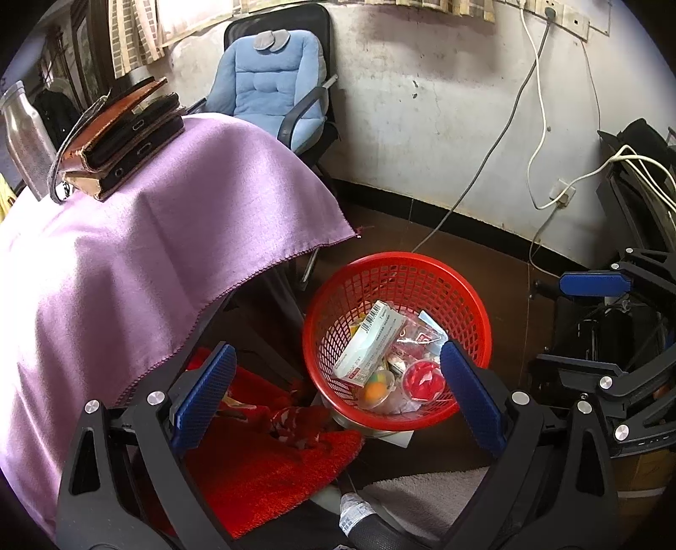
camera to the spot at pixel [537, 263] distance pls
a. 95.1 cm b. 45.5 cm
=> a.
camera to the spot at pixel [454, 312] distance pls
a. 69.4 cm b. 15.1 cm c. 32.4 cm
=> c.
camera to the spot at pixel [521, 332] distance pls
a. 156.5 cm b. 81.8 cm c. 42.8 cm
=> b.
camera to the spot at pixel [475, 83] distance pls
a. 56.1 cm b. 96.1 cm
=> a.
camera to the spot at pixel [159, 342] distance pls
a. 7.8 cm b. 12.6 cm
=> b.
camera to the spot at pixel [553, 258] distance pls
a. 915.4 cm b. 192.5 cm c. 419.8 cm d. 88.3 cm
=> d.
